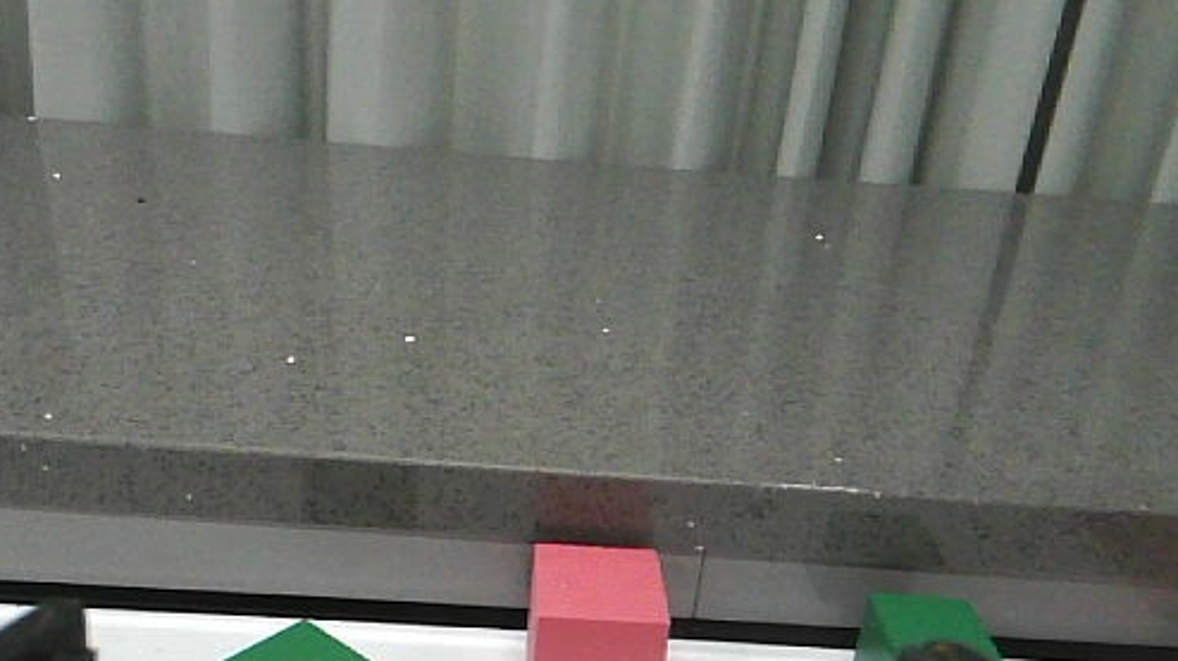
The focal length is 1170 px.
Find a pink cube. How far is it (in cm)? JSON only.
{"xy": [597, 645], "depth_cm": 51.6}
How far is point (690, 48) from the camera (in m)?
1.082
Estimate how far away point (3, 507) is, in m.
0.574
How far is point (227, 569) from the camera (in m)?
0.594
